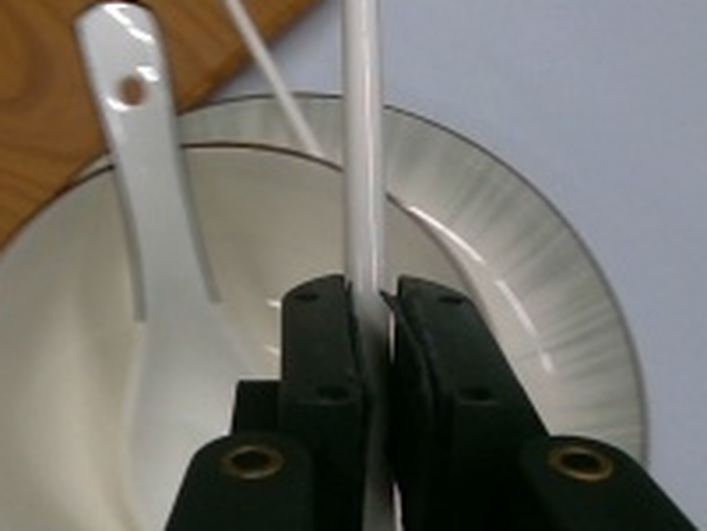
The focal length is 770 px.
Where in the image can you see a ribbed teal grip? This image doesn't seem to have a ribbed teal grip in it.
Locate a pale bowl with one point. column 36, row 367
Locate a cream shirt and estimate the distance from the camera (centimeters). No cream shirt in view, so I can't say.
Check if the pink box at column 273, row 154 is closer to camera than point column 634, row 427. No pink box in view, so I can't say.
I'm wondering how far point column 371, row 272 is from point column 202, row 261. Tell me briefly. Just about 7.1 cm.
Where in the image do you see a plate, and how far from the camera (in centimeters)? column 546, row 297, 23.4 cm
